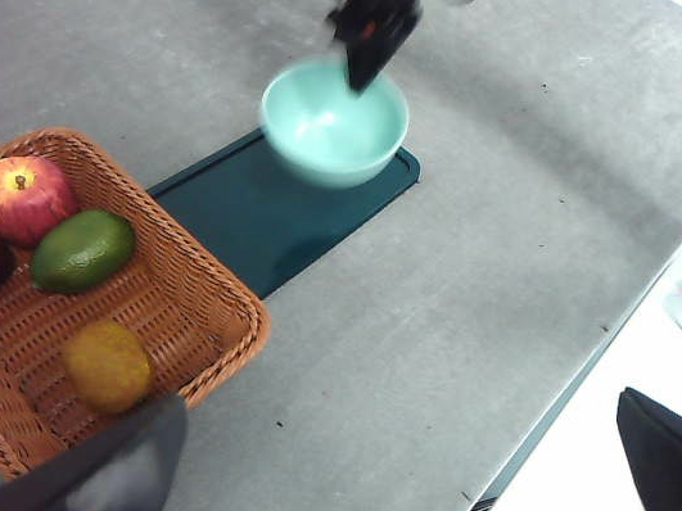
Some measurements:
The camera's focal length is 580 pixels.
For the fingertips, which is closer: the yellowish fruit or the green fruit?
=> yellowish fruit
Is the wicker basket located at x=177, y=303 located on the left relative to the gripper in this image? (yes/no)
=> yes
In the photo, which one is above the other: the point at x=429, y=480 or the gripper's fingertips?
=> the gripper's fingertips
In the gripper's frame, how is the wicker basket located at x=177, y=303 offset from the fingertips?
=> left by 0.194 m, then down by 0.133 m, then forward by 0.352 m
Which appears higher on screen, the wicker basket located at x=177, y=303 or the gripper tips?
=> the wicker basket located at x=177, y=303
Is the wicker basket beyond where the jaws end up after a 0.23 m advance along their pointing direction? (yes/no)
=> yes
